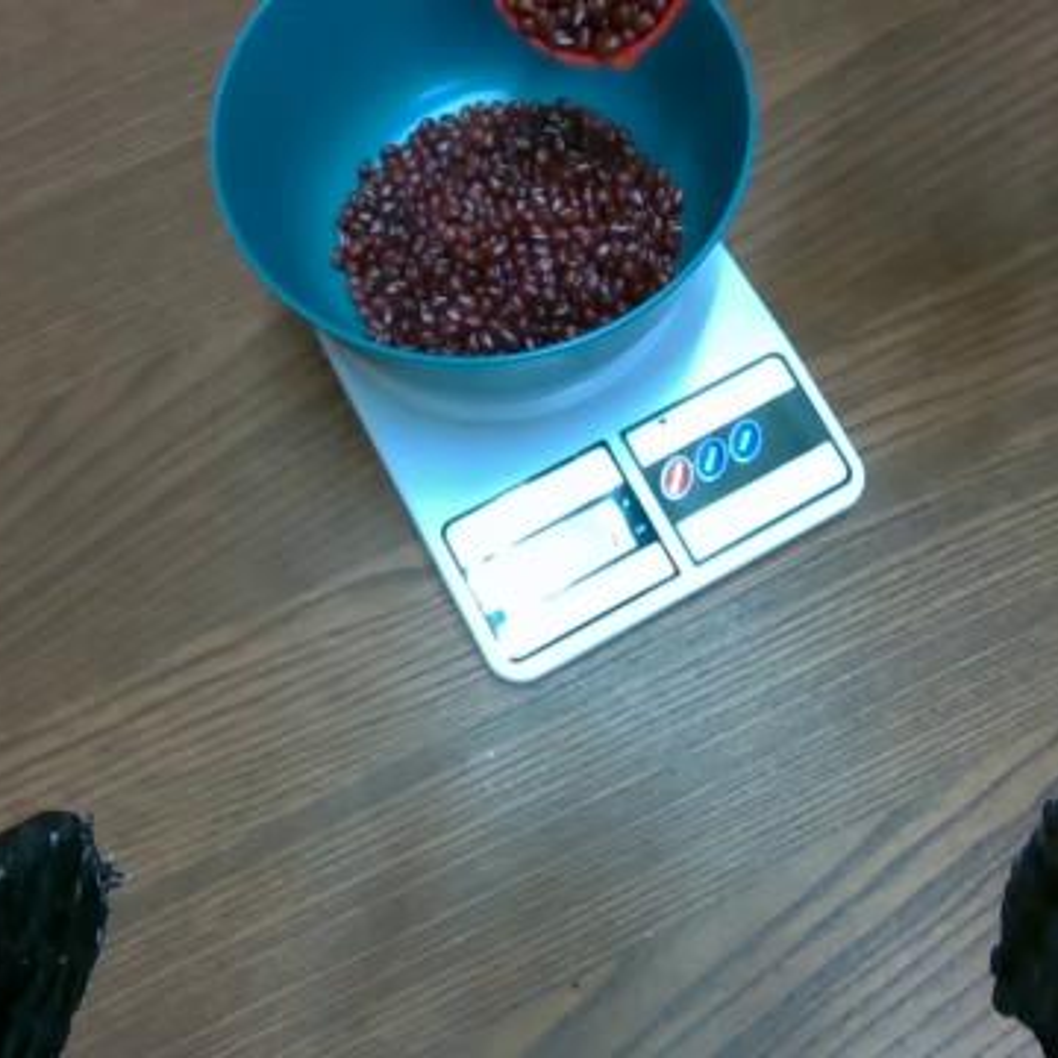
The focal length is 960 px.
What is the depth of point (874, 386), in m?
0.373
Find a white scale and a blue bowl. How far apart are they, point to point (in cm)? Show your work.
White scale: at (601, 486), depth ≈ 34.4 cm
Blue bowl: at (351, 69), depth ≈ 33.8 cm
Offset in the image plane ≈ 17.3 cm
Depth offset = 34.4 − 33.8 = 0.6 cm
Total distance = √(offset in the image plane² + depth offset²) = √(17.3² + 0.6²) = 17.3 cm
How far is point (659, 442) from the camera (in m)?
0.348
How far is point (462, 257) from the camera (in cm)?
33.3
